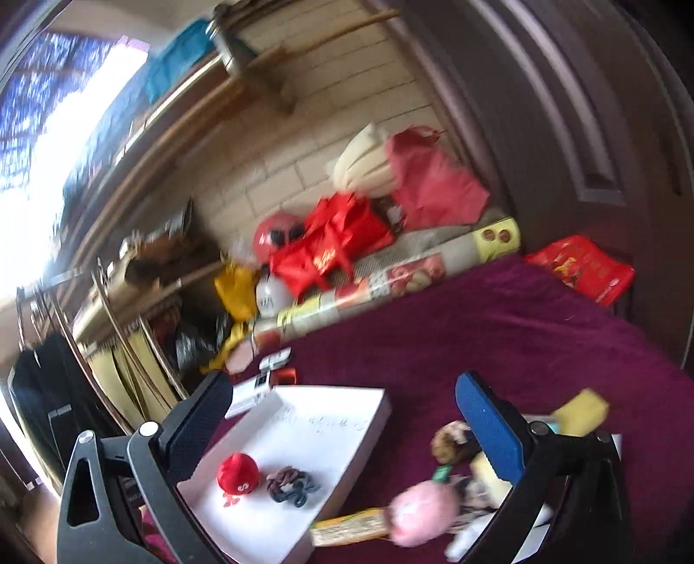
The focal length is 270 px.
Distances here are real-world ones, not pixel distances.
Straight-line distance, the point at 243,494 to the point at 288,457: 9.6 centimetres.
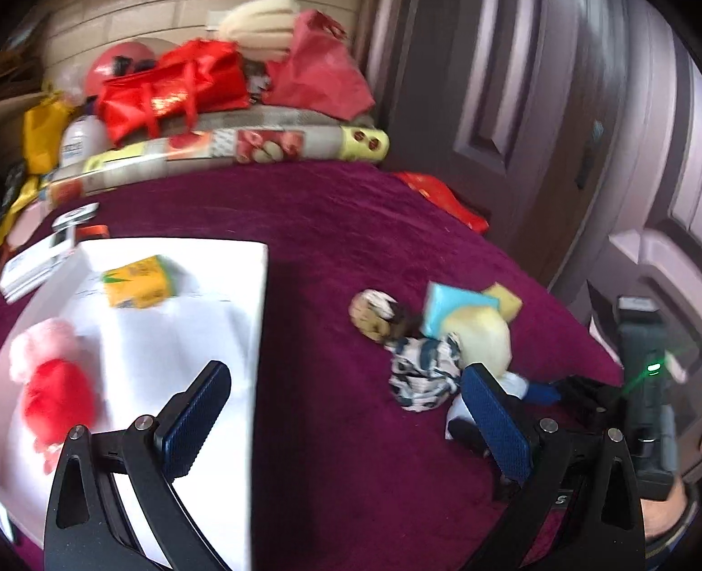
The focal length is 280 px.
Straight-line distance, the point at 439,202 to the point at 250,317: 74.7 centimetres.
